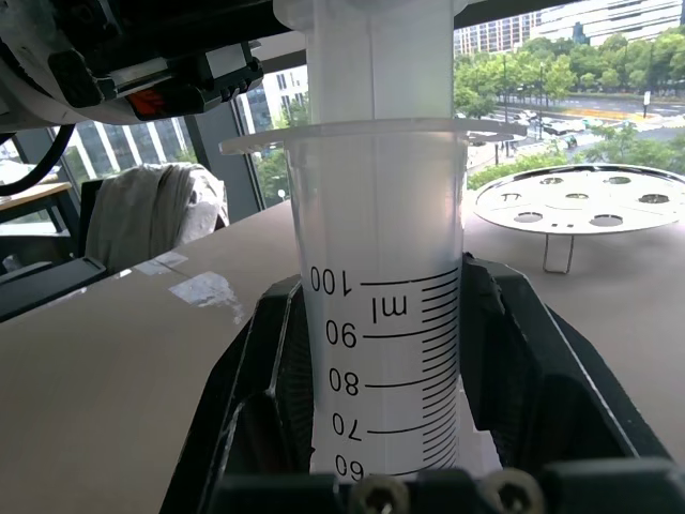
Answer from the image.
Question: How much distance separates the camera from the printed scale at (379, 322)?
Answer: 7.8cm.

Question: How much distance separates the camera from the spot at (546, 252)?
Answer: 40.3cm.

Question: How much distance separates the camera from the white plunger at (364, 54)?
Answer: 7.2cm.

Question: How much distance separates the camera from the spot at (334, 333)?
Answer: 8.1cm.

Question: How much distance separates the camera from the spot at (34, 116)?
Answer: 16.2cm.

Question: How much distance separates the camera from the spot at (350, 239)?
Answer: 7.6cm.

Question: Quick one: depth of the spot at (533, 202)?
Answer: 44.5cm.

